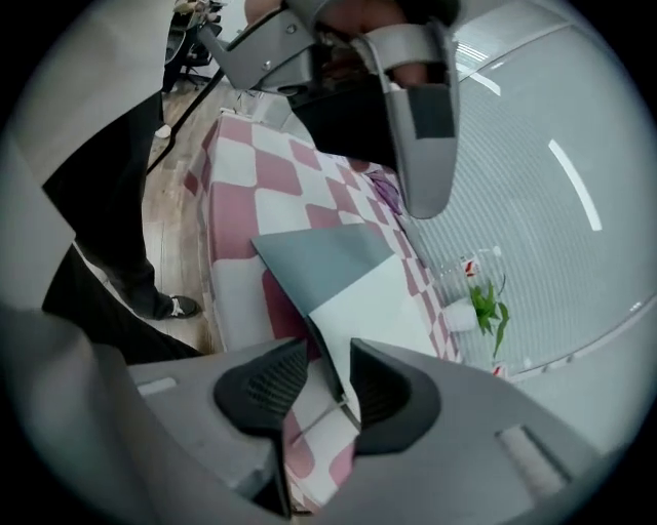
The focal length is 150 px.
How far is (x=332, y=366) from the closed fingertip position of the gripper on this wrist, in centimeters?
3.1

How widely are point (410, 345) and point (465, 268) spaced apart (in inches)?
13.01

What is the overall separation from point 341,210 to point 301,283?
0.539 ft

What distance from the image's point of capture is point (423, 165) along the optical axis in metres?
0.06

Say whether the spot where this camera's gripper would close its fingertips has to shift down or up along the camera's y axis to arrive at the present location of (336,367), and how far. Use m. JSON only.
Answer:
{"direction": "down", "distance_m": 0.029}

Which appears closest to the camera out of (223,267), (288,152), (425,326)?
(223,267)

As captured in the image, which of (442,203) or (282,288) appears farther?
(282,288)

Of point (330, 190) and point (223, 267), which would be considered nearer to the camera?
point (223, 267)

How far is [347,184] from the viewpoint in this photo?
1.075 ft

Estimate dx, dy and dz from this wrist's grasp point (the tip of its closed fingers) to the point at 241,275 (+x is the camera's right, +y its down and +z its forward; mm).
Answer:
(-59, -43, 1)

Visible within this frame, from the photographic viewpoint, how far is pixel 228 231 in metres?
0.11

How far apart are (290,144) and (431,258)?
566 mm

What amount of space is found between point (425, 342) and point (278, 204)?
1.049ft

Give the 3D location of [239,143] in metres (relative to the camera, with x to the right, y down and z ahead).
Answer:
(-0.123, -0.164, 0.164)

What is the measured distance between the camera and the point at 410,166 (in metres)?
0.07

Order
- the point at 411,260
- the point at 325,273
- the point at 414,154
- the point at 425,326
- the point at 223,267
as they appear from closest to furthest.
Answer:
the point at 414,154
the point at 223,267
the point at 325,273
the point at 425,326
the point at 411,260

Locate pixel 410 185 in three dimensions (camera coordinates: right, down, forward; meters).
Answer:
(0.044, -0.042, 0.074)

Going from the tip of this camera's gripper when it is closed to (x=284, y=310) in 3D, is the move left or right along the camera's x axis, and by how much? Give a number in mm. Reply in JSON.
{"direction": "left", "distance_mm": 29}

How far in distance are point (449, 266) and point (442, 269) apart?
0.02 meters

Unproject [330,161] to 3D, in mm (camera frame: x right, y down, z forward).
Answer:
(1, -239, 329)

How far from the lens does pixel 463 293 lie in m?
0.43

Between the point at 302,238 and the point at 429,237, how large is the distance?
53.7cm

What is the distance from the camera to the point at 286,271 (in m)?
0.13

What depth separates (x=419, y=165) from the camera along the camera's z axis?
63mm

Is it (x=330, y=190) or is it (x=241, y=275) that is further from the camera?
(x=330, y=190)

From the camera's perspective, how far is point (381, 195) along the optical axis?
1.553 feet

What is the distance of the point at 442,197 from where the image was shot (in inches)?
2.84
